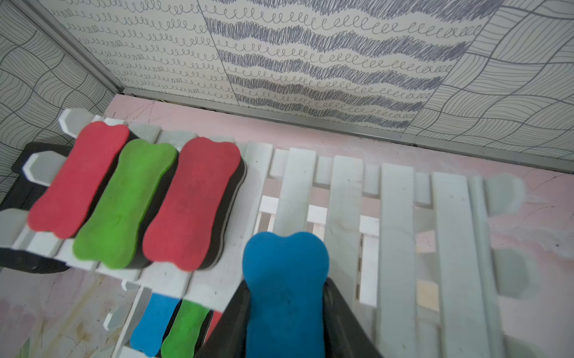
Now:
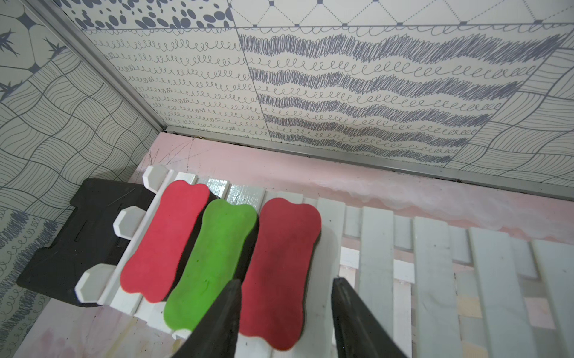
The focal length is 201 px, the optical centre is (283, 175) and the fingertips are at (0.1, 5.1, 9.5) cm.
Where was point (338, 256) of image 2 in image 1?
[260, 193]
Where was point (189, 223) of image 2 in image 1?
[106, 163]
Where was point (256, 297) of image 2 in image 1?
[167, 227]
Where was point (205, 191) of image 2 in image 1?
[125, 131]
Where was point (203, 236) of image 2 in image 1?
[118, 175]
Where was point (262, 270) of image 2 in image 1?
[177, 203]
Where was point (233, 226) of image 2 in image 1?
[150, 163]
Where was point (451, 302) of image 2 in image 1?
[354, 227]
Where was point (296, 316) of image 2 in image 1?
[205, 240]
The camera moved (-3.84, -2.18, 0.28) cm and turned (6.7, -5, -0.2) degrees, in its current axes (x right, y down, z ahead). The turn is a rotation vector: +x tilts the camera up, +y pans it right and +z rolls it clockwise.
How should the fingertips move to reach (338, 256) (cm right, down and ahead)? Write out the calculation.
Same point in image 1: (260, 193)
Lens distortion: small
Corrected for the turn = (260, 193) rotated by (-6.7, 5, 0.2) degrees = (277, 217)
Disparity in x = 277 - 338 = -61 px
Pixels from centre = 277 - 283 = -6 px
Depth = (focal length · move right - pixels from centre · move ahead) / disparity = (201 · (-3.84) - (-6) · 0.28) / (-61) = (-771.84 - (-1.68)) / (-61) = -770.16 / (-61) = 12.6 cm
Right of the camera ≈ 3.4 cm
Down from the camera ≈ 4.7 cm
Offset = (right, down, depth) - fingertips = (3.4, 4.7, 12.6) - (0.1, 5.1, 9.5) = (3.3, -0.4, 3.1) cm
Would the fingertips close on that exact spot? no
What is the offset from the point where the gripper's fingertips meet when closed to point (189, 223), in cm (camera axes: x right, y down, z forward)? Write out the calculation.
Same point in image 1: (106, 163)
Lens distortion: small
Corrected for the turn = (106, 163) rotated by (-6.7, 5, 0.2) degrees = (135, 186)
Disparity in x = 135 - 189 = -54 px
Pixels from centre = 135 - 283 = -148 px
Depth = (focal length · move right - pixels from centre · move ahead) / disparity = (201 · (-3.84) - (-148) · 0.28) / (-54) = (-771.84 - (-41.44)) / (-54) = -730.4 / (-54) = 13.5 cm
Right of the camera ≈ -6.3 cm
Down from the camera ≈ 3.0 cm
Offset = (right, down, depth) - fingertips = (-6.3, 3.0, 13.5) - (0.1, 5.1, 9.5) = (-6.4, -2.1, 4.0) cm
Would the fingertips close on that exact spot? no
